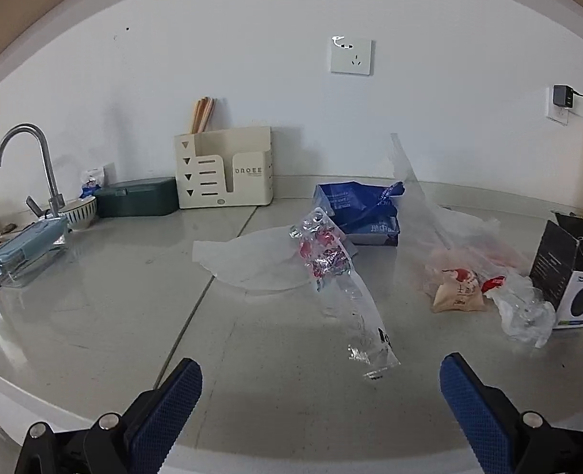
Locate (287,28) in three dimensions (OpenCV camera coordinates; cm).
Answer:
(-2.2, -47.9, 55.1)

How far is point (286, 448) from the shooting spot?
0.15 meters

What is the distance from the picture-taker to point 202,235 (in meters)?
0.50

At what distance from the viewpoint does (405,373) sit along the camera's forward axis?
206mm

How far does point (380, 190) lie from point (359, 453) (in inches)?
14.69

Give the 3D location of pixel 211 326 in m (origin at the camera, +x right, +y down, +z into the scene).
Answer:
(-0.081, 0.086, 0.274)

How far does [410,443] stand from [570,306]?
246 mm

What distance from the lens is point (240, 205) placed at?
632mm

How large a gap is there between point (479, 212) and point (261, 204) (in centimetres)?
52.0

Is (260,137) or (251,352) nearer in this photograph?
(251,352)

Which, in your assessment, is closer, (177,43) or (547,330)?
(547,330)

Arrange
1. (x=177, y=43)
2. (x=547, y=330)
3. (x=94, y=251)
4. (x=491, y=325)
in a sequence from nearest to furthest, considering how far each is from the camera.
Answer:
1. (x=547, y=330)
2. (x=491, y=325)
3. (x=94, y=251)
4. (x=177, y=43)

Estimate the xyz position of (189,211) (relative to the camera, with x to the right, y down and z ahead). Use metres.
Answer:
(-0.227, -0.060, 0.631)

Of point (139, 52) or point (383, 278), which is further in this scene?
point (139, 52)

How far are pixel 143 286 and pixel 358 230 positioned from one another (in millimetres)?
297

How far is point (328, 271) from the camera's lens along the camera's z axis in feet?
1.05

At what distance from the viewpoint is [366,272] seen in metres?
0.36

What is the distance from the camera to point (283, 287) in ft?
1.10

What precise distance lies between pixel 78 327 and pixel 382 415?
33.2 centimetres

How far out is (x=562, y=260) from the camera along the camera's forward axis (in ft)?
0.72

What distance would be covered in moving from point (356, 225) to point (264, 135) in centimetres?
33.1

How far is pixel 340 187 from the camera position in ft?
1.44

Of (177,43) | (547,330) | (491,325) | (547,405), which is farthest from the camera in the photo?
(177,43)
